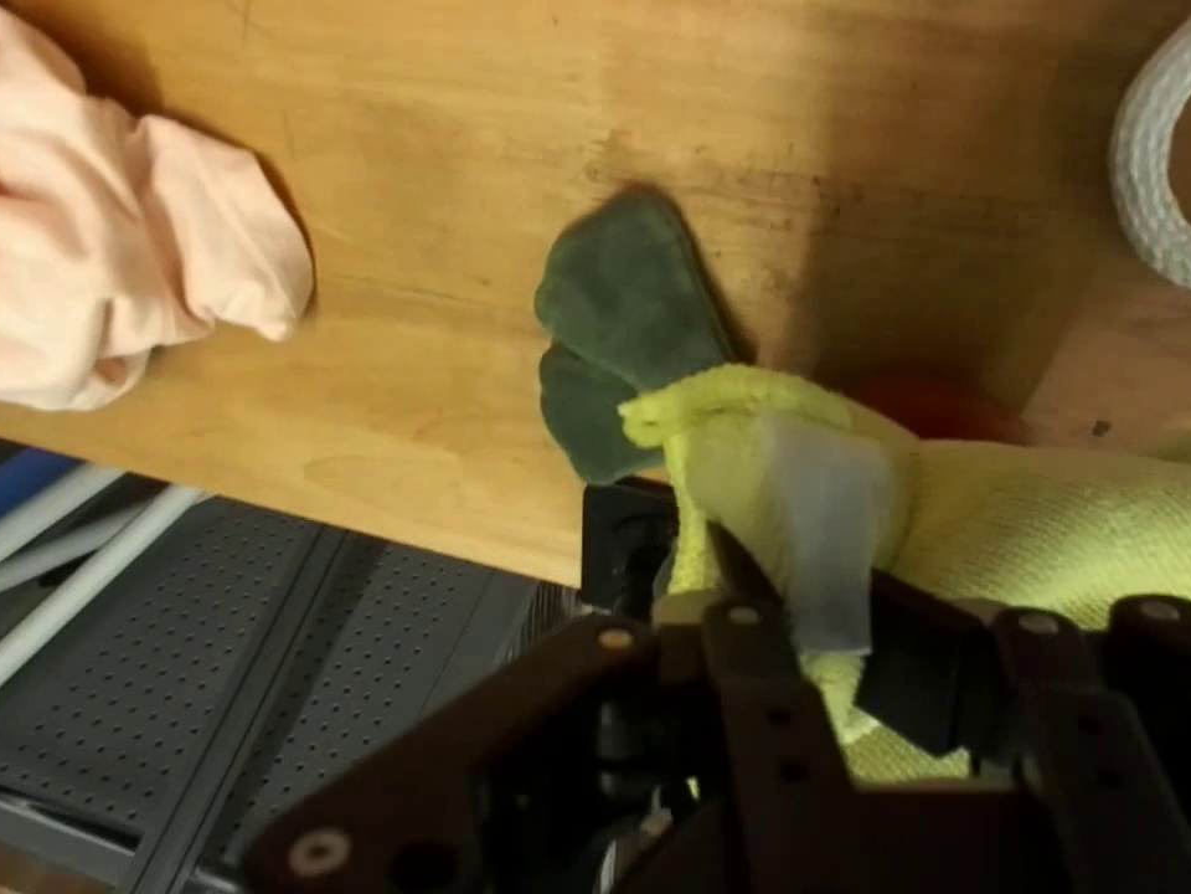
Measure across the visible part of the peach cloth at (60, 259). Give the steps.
Physical span ≈ 13.2 cm
Edge pixels: (60, 50), (60, 410)
Apparent span = 410 - 50 = 360 px
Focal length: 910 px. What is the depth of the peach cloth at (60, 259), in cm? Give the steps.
Depth = focal length · physical span / apparent span = 910 · 13.2 / 360 = 33.4 cm
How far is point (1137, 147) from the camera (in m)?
0.241
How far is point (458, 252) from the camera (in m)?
0.329
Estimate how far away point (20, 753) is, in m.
0.946
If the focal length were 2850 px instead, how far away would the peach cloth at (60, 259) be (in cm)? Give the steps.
Depth = focal length · physical span / apparent span = 2850 · 13.2 / 360 = 104.5 cm
